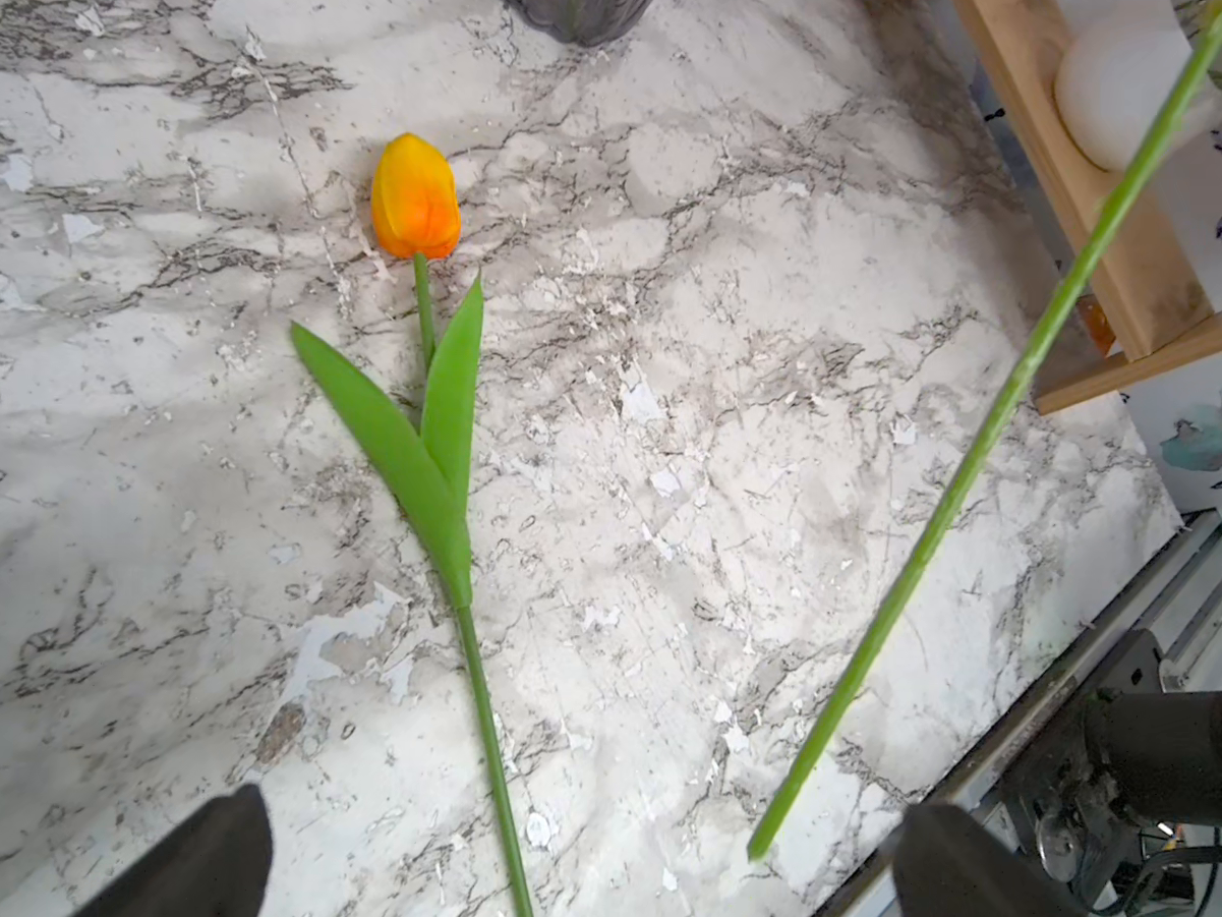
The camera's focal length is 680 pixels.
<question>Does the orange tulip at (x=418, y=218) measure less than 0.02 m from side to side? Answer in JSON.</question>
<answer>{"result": false}</answer>
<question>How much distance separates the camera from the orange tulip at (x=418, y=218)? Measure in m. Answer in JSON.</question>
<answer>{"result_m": 0.255}</answer>
